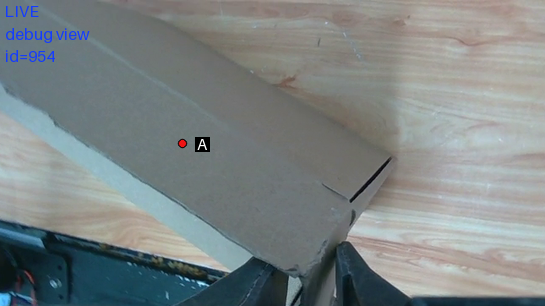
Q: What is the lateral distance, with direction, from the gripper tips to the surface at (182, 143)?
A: 5.8 centimetres to the left
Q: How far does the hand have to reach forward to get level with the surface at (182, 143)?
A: 4.1 centimetres
